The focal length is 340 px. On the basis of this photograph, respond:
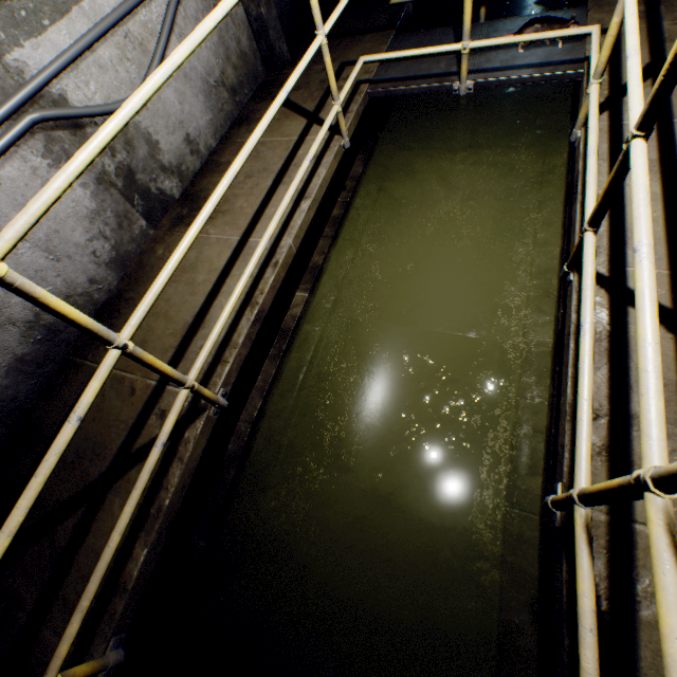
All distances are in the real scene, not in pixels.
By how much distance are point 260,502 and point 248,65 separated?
4.39 meters

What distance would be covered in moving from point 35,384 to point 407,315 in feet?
9.51

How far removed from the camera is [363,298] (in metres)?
3.33

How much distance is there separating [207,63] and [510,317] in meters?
3.65

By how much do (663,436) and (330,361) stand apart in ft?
8.00

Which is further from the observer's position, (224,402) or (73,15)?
(73,15)

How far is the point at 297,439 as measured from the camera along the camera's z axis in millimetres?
2807

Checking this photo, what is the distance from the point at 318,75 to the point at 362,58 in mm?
835

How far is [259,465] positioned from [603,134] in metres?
3.39

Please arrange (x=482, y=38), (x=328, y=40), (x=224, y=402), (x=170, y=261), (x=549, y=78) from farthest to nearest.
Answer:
1. (x=328, y=40)
2. (x=482, y=38)
3. (x=549, y=78)
4. (x=224, y=402)
5. (x=170, y=261)

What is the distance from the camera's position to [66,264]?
2.41 metres

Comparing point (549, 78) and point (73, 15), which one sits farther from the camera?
point (549, 78)

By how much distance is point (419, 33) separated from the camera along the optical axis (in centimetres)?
361

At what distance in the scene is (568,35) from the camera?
2480mm

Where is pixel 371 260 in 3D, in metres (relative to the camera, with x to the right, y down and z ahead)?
(0.35, -0.81, 3.54)

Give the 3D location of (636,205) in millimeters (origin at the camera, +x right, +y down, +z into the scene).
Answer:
(983, -438, 1117)

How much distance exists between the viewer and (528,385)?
2.45 meters

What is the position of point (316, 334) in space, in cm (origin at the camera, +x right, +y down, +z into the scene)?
(-20, -3, 311)

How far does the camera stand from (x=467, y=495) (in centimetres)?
232

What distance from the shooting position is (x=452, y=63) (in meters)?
3.17

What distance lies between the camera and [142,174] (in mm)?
2811

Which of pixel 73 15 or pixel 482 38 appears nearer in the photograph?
pixel 73 15

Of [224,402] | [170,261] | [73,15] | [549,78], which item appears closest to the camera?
[170,261]
